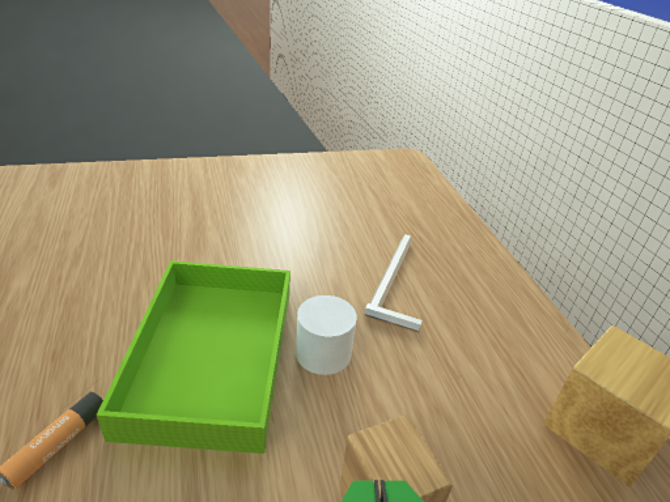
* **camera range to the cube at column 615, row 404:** 21.2 centimetres
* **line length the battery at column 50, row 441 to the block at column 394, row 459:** 13.8 centimetres
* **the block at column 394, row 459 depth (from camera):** 18.4 centimetres
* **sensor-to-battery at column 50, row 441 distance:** 20.9 centimetres
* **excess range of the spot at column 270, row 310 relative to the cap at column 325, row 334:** 4.5 centimetres
